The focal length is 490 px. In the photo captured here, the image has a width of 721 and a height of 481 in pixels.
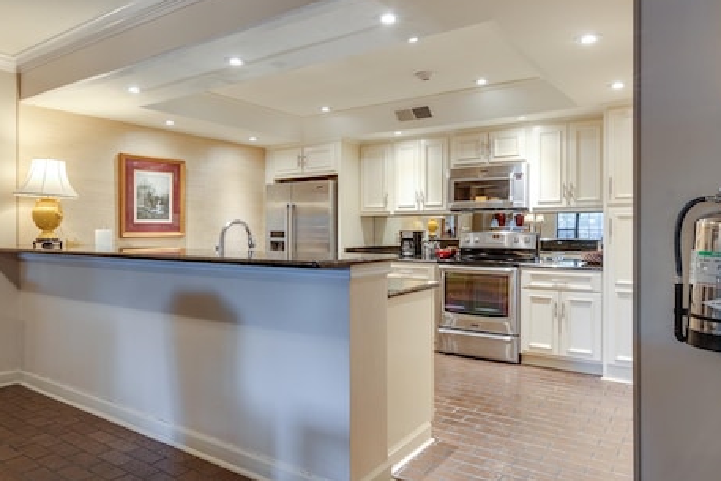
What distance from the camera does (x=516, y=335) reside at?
4.53m

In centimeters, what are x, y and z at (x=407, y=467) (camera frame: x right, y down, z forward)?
(23, 114, 256)

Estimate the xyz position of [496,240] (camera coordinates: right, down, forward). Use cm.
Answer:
(131, -1, 487)

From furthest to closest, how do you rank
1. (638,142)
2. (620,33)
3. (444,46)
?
(444,46)
(620,33)
(638,142)

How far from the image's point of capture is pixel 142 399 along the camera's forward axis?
113 inches

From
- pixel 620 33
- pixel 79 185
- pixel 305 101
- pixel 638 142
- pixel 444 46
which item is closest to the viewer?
pixel 638 142

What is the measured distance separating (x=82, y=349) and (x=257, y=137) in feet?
9.84

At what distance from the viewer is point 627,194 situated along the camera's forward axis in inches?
156

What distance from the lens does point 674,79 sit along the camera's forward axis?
1.58m

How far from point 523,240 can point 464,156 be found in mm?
1032

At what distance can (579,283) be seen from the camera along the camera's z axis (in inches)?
168

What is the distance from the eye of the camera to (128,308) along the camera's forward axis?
9.62 feet

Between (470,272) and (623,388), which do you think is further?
(470,272)

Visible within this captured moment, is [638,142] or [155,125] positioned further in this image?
[155,125]

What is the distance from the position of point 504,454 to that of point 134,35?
10.8ft

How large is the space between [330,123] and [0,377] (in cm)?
385

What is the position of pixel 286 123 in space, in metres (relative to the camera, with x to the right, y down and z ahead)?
(-0.85, -1.33, 5.54)

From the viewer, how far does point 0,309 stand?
375cm

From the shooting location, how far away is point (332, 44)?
2.77 m

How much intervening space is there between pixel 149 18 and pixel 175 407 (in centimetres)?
230

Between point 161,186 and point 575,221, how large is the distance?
13.3 ft

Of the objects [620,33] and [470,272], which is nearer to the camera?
[620,33]

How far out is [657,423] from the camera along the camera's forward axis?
1.64 m
